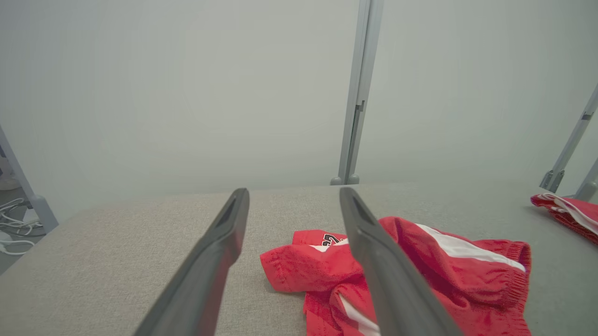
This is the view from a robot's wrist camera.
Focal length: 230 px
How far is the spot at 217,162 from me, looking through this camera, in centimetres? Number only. 71.4
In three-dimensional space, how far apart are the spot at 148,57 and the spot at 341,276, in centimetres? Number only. 66.9
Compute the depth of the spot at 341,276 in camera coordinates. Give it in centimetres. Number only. 21.2
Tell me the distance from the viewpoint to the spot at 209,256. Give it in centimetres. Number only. 7.2
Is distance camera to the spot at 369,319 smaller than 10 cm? no
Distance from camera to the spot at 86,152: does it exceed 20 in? yes
